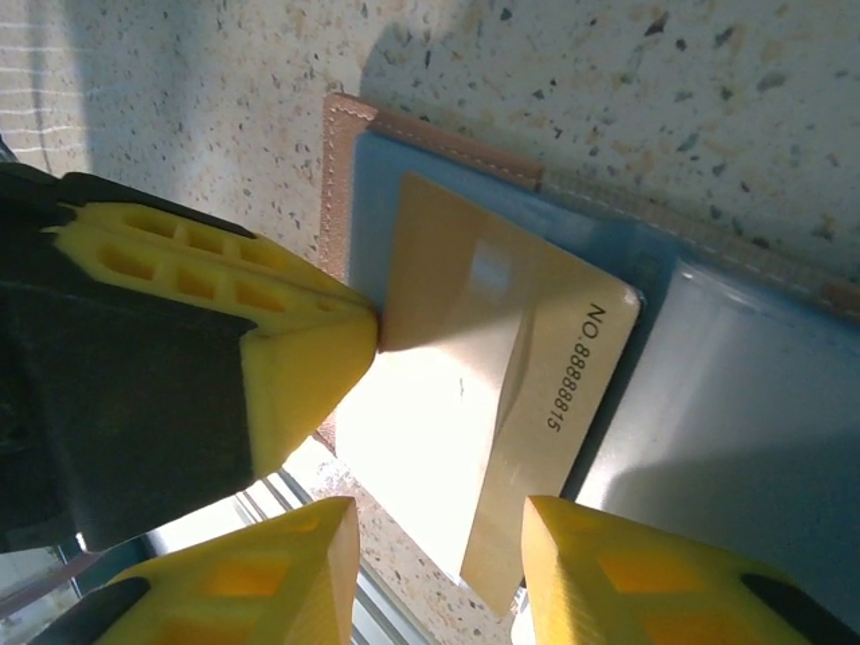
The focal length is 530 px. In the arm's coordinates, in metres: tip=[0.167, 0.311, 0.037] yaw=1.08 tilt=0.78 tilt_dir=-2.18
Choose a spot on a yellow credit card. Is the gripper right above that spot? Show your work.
Yellow credit card: pixel (484, 403)
Going straight down, the gripper lands at: (499, 479)
Gap right in the image: about -0.004 m
Gap up in the image: about 0.015 m
Image right, in the arm's axes = (cos(yaw), sin(yaw)) = (cos(1.08), sin(1.08)) = (0.471, 0.882)
Image up, in the arm's axes = (-sin(yaw), cos(yaw)) = (-0.882, 0.471)
Move = gap right * image right + gap up * image up = -0.004 * (0.471, 0.882) + 0.015 * (-0.882, 0.471) = (-0.015, 0.004) m
New position = tip + move = (0.167, 0.311) + (-0.015, 0.004) = (0.152, 0.315) m
Distance to move = sqrt((-0.015)^2 + 0.004^2) = 0.016 m
Lined up (within 0.02 m)? 0.016 < 0.02, so yes
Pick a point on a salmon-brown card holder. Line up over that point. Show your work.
Salmon-brown card holder: pixel (343, 160)
Going straight down, the gripper lands at: (499, 479)
Gap right in the image: about -0.058 m
Gap up in the image: about 0.057 m
Image right, in the arm's axes = (cos(yaw), sin(yaw)) = (cos(1.08), sin(1.08)) = (0.471, 0.882)
Image up, in the arm's axes = (-sin(yaw), cos(yaw)) = (-0.882, 0.471)
Move = gap right * image right + gap up * image up = -0.058 * (0.471, 0.882) + 0.057 * (-0.882, 0.471) = (-0.078, -0.024) m
New position = tip + move = (0.167, 0.311) + (-0.078, -0.024) = (0.089, 0.287) m
Distance to move = sqrt((-0.078)^2 + (-0.024)^2) = 0.082 m
Lined up before the move (within 0.02 m)? 0.082 >= 0.02, so no
